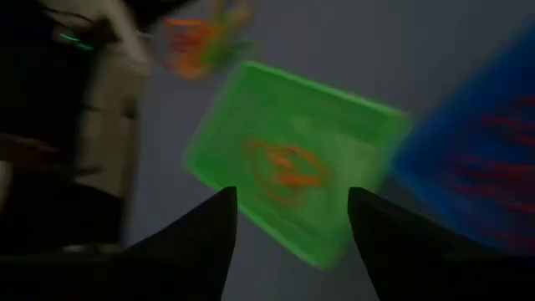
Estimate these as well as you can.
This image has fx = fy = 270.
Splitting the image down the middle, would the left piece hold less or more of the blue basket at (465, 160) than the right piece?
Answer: less
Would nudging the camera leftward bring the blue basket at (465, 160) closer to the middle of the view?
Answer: no
